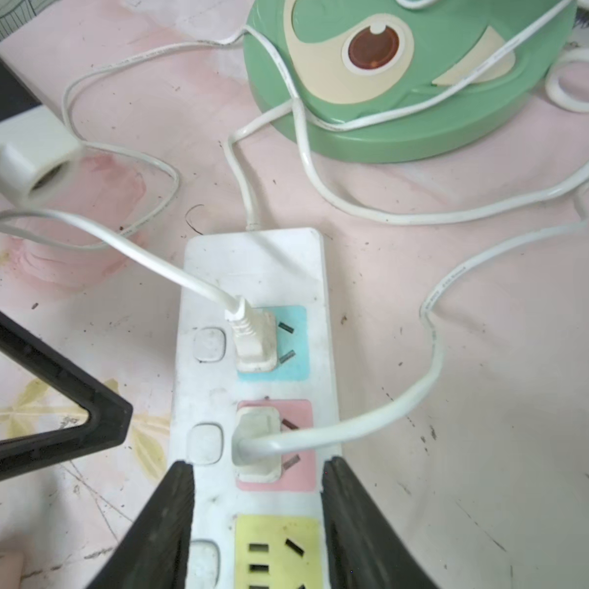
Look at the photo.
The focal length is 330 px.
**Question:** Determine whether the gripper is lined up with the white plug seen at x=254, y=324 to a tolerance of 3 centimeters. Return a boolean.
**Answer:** True

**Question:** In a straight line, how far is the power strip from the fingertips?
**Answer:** 10.4 centimeters

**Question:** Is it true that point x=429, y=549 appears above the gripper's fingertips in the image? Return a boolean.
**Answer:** False

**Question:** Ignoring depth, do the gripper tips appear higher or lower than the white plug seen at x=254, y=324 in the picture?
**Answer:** Lower

